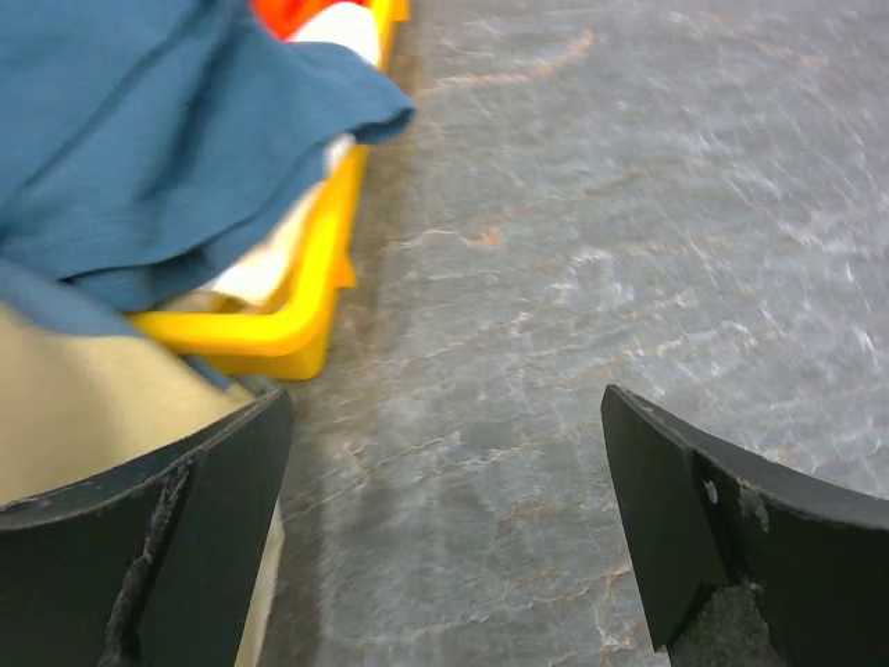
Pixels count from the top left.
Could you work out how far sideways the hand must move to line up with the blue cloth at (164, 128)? 10.7 cm left
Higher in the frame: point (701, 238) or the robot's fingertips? point (701, 238)
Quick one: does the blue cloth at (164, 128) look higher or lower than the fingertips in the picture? higher
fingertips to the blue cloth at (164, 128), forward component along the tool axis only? 10.9 cm
